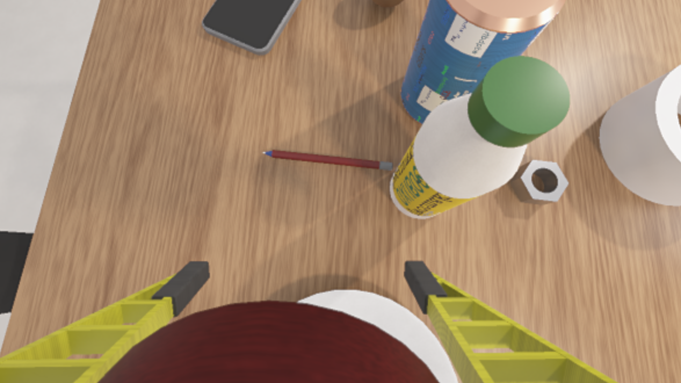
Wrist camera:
Using depth, how far is the phone at (x=254, y=13) from the can at (x=473, y=36)? Report lengths in mm. Return JSON. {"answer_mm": 219}
The phone at (x=254, y=13) is it farther from camera than the can at (x=473, y=36)? Return JSON. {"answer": true}
Where along the depth axis is the bottle at (x=476, y=138), counting from the camera? Report lengths in mm. Return JSON. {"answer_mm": 117}
Measured from the camera, is pixel (x=38, y=28) farther than the nut at (x=548, y=178)? Return JSON. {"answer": true}
Let me know the depth of the pen at (x=330, y=159). Report lengths in mm. Return JSON. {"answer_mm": 249}
